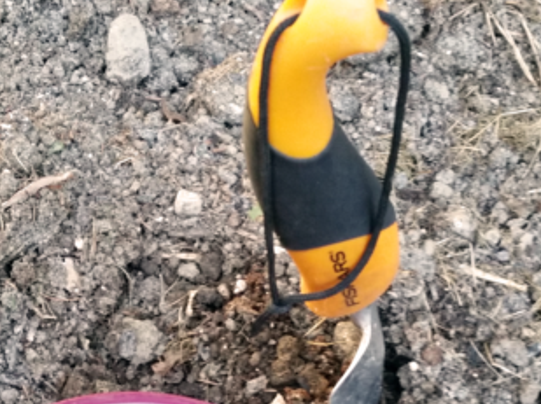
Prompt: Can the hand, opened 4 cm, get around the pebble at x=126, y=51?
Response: yes

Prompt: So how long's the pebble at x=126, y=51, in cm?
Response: 3.5 cm

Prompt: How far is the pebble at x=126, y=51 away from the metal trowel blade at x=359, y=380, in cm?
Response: 23.2 cm

